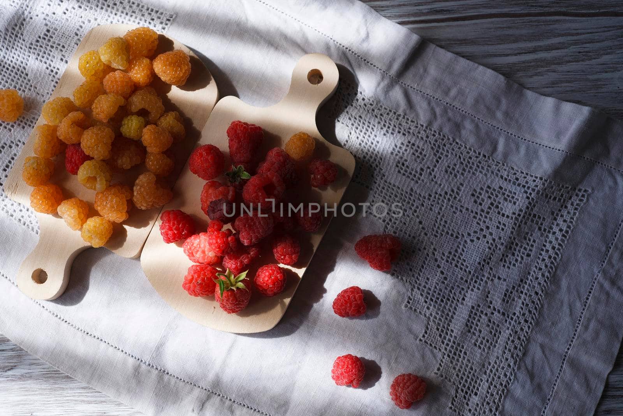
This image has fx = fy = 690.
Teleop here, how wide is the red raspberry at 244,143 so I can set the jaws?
0.021 meters
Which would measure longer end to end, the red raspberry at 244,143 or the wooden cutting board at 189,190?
the wooden cutting board
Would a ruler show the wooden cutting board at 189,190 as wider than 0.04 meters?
yes
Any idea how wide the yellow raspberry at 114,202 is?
0.023 meters
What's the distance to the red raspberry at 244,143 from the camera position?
0.412 meters
